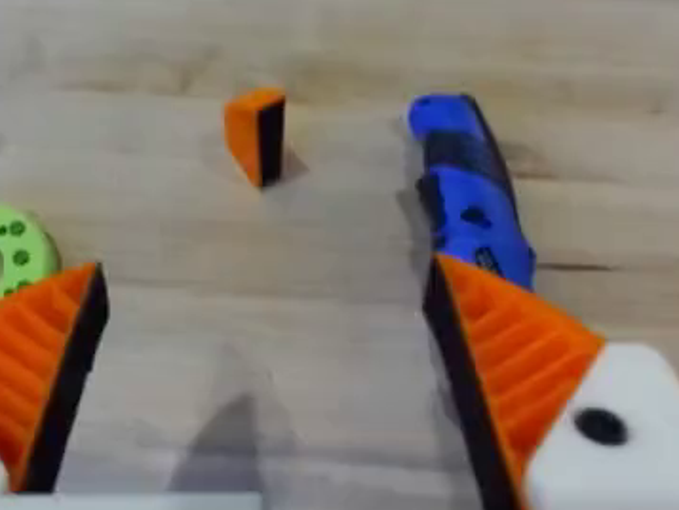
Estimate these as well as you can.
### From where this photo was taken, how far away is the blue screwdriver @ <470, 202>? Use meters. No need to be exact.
0.40

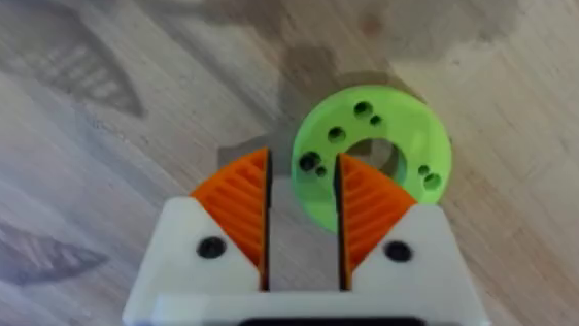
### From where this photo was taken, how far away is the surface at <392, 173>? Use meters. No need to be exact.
0.22

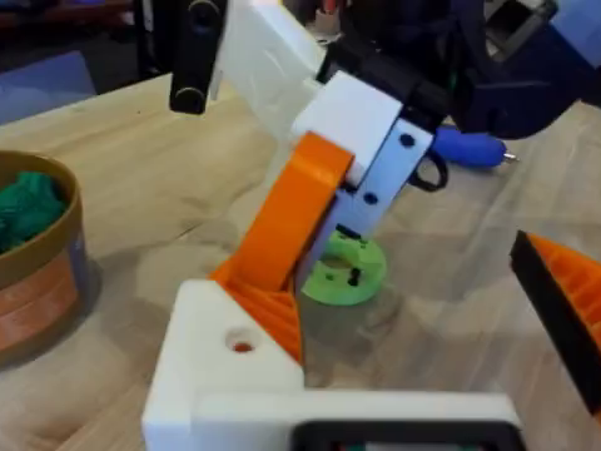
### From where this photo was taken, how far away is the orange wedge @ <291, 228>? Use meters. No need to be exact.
0.14

